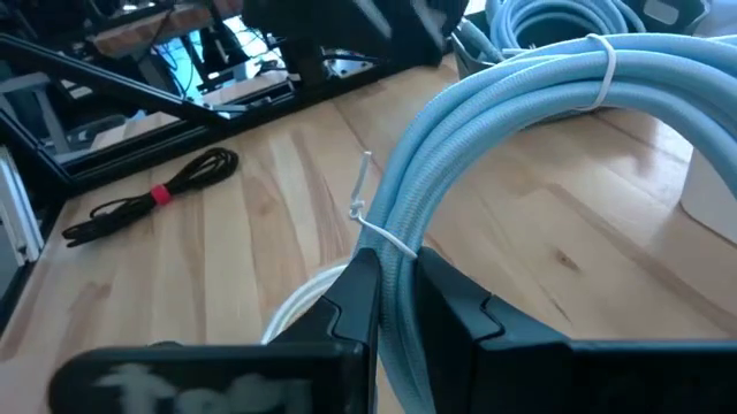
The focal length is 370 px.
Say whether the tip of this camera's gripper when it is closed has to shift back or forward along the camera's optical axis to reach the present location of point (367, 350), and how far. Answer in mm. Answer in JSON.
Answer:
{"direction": "back", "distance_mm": 51}

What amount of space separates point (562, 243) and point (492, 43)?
0.700ft

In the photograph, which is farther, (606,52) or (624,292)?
(624,292)

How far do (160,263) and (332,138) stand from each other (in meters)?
0.224

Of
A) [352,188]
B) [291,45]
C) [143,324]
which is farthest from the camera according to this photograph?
[291,45]

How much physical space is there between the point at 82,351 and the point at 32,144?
0.288 m

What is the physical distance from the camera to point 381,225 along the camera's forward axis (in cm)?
10.2

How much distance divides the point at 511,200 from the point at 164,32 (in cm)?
142.9

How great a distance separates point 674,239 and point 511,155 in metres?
0.142

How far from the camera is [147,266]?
13.89 inches

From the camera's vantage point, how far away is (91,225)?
1.274 ft

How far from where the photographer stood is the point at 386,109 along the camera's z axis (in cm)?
46.4

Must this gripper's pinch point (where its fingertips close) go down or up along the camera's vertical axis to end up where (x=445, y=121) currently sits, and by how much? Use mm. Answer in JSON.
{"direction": "up", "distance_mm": 41}

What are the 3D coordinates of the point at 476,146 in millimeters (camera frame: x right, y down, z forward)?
(28, -15, 96)

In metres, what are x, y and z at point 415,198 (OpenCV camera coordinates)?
(0.013, -0.002, 0.097)

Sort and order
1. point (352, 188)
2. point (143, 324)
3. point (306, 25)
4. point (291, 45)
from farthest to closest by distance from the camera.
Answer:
point (291, 45)
point (352, 188)
point (143, 324)
point (306, 25)

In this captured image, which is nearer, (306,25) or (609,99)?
(609,99)

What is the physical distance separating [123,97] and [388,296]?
0.479 m

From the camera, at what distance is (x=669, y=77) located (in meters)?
0.091

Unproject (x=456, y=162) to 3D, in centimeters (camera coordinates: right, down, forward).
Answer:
(2.3, -1.1, 9.7)

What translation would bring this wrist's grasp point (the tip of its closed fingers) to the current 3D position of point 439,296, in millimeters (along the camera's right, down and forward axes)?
(5, 1, -29)

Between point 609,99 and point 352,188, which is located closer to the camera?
point 609,99

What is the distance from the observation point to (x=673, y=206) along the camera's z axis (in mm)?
272

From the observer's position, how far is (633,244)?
25.7cm

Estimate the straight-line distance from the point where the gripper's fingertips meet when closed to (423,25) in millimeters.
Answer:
121

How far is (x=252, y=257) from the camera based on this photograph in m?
0.330

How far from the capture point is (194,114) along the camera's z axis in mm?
480
